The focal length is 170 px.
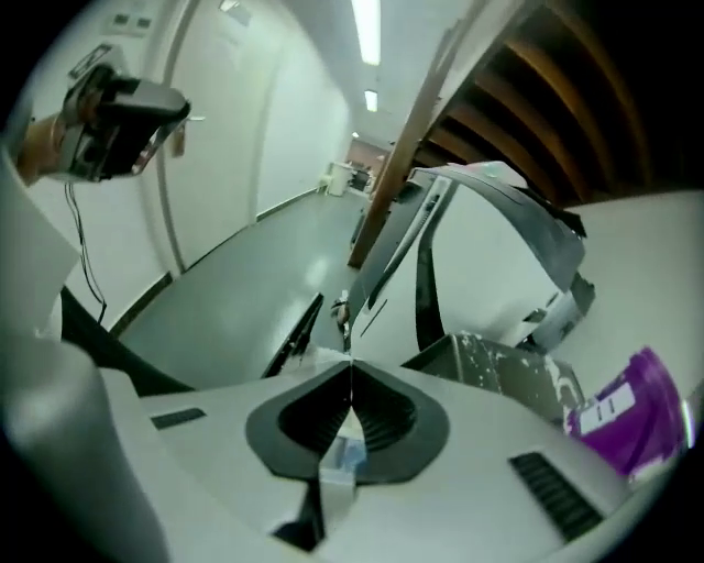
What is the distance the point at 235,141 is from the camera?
3.121 ft

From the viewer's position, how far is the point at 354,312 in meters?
0.83

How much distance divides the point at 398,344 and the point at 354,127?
5.12 meters

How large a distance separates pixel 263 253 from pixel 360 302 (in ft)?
3.84

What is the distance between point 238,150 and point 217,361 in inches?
62.42

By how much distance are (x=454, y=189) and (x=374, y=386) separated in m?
0.48

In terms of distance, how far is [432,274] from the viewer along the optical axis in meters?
0.42

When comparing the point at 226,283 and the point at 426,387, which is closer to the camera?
the point at 426,387

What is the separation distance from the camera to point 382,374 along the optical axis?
0.281 ft

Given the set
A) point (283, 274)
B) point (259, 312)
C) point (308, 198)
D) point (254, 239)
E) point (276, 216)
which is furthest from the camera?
point (308, 198)

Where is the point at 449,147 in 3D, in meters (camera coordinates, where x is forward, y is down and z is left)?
(0.933, -0.966, -0.721)

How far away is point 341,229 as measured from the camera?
2387mm

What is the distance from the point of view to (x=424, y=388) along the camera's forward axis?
6.6cm

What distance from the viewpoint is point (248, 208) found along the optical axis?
5.146 ft

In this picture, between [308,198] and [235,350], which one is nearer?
[235,350]

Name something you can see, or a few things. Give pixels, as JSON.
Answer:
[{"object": "scoop handle", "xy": [343, 455]}]

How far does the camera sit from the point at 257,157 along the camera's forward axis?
1.31 m

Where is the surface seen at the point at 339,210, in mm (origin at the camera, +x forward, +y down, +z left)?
(3030, -1296, 238)
